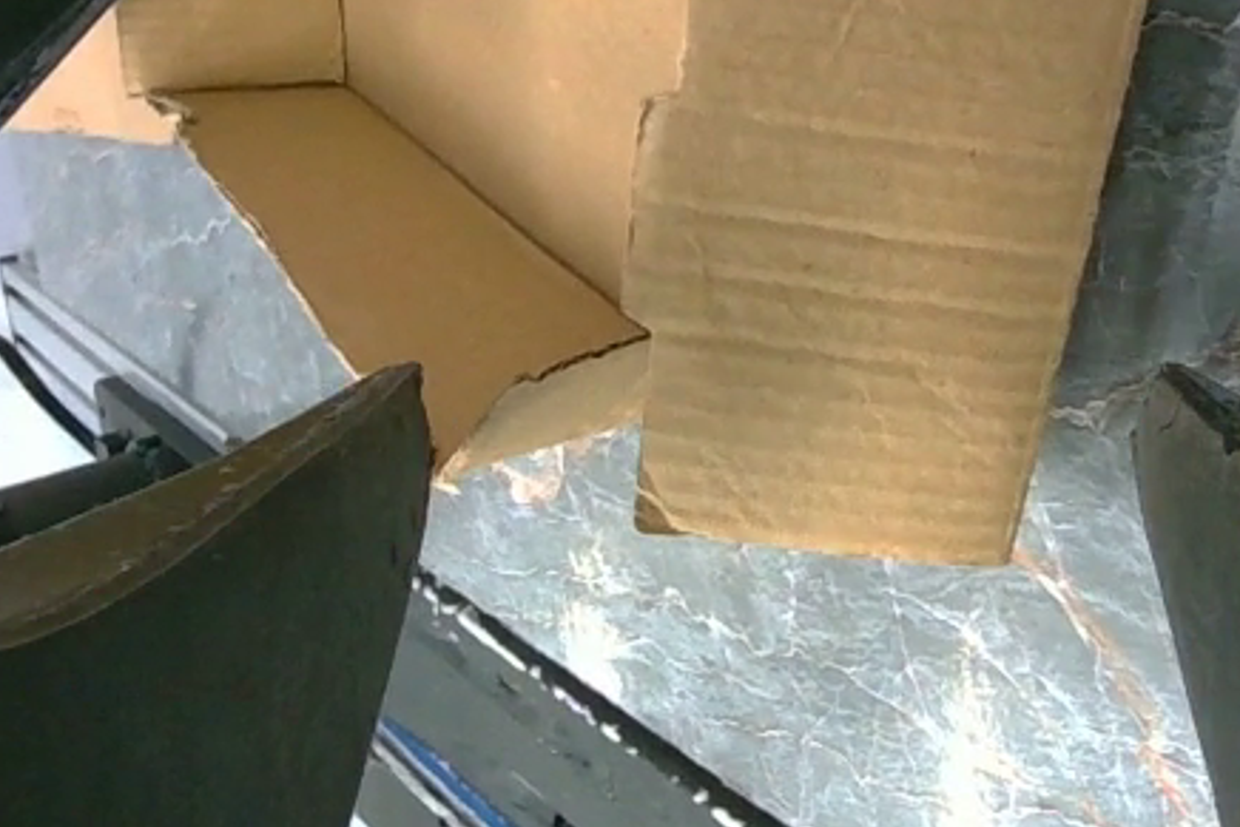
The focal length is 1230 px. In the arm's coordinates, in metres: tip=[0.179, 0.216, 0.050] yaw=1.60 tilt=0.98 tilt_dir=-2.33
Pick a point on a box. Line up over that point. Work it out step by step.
Box: at (627, 49)
Spot straight below the gripper: (779, 389)
Gap right in the image: about -0.068 m
Gap up in the image: about 0.035 m
Image right, in the arm's axes = (cos(yaw), sin(yaw)) = (cos(1.60), sin(1.60)) = (-0.029, 1.000)
Image up, in the arm's axes = (-sin(yaw), cos(yaw)) = (-1.000, -0.029)
Move = gap right * image right + gap up * image up = -0.068 * (-0.029, 1.000) + 0.035 * (-1.000, -0.029) = (-0.033, -0.069) m
New position = tip + move = (0.179, 0.216) + (-0.033, -0.069) = (0.146, 0.147) m
Distance to move = sqrt((-0.033)^2 + (-0.069)^2) = 0.076 m
Lined up to begin with (within 0.02 m)? 0.076 >= 0.02, so no
